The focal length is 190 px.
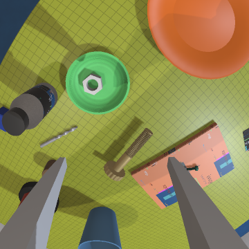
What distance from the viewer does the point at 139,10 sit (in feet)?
0.781

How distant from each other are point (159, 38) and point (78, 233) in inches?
18.59

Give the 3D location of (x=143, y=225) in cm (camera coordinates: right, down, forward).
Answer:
(4.6, 24.4, 42.2)

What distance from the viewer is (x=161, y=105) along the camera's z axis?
298 mm

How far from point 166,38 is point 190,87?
0.086m

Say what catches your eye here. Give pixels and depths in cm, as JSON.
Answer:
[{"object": "bottle", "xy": [30, 109], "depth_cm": 20.5}, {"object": "bolt", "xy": [117, 167], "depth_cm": 31.3}, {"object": "nut", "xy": [89, 89], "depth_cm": 27.2}, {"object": "bowl", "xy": [110, 80], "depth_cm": 27.6}, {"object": "book", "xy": [191, 155], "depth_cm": 32.7}]

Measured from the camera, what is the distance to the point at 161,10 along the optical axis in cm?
22.8

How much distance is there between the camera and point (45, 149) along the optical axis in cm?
32.5

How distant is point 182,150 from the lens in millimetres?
322

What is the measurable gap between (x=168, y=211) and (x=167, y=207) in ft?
0.052

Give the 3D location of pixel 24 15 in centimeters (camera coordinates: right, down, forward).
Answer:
(-47.3, -51.7, 73.5)

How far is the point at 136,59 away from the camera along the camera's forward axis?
268 millimetres

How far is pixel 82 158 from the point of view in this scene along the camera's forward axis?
33.5 cm

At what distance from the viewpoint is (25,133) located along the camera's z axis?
0.312 m
